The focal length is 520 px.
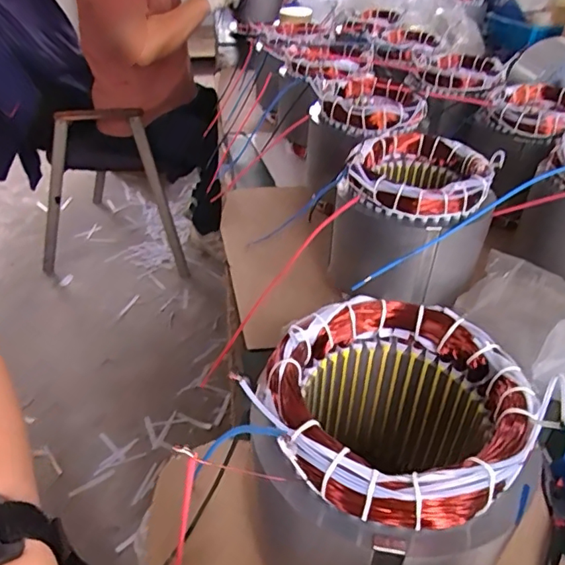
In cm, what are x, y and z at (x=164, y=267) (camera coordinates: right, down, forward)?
(-46.7, -5.9, 204.6)

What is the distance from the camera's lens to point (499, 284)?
53.9 cm

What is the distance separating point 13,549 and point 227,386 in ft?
4.131

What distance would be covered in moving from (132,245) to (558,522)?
1.999m

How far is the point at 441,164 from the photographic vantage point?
566 mm

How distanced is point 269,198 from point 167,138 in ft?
4.005

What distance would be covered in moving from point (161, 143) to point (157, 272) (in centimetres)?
49.1

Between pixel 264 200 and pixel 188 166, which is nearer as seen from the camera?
pixel 264 200

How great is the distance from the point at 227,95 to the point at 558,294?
2.837 feet

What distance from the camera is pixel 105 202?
2.554 metres

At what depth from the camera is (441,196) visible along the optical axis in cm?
46.3

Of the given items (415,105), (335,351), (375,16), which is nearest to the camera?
(335,351)

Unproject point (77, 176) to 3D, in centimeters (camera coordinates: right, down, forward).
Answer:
(-101.2, -52.5, 256.9)

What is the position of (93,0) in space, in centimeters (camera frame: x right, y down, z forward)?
(-54.9, -81.9, 151.8)

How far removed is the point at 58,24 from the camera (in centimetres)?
182.5

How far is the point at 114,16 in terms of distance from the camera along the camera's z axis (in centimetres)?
151.0

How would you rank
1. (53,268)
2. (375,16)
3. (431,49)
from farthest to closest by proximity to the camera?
(53,268) > (375,16) > (431,49)

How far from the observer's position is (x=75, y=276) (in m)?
1.965

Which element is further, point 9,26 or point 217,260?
point 217,260

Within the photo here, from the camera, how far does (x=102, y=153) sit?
5.823 ft

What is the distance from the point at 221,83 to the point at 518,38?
89.5 cm

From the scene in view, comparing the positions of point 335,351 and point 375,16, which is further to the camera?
point 375,16

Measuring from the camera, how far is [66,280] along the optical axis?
1.967 metres
